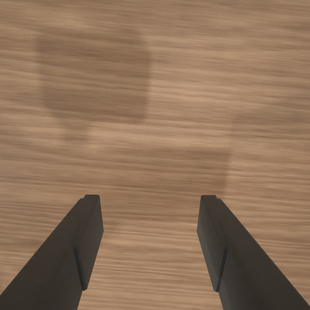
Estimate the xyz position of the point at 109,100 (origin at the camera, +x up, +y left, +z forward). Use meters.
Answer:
(0.030, 0.025, 0.105)

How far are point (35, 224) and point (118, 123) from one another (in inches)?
3.82

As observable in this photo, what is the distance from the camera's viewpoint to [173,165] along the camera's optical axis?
121 millimetres

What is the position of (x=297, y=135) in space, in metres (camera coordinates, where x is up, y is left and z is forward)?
(0.011, -0.082, 0.116)

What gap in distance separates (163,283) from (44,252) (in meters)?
0.147

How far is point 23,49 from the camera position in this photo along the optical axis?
0.310 ft

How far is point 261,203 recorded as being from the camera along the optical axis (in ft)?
0.440

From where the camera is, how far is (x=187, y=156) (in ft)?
0.391

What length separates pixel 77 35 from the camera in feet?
0.305

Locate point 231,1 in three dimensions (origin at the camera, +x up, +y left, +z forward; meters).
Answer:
(0.070, -0.035, 0.090)

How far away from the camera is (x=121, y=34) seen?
9.4cm

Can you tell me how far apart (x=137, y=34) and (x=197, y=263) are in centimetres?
16.1

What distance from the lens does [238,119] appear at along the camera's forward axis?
4.39 inches

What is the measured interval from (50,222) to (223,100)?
0.454 ft

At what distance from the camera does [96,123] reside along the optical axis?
4.32 inches

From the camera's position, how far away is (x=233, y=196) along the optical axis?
0.131 meters

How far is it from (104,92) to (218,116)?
0.209 ft
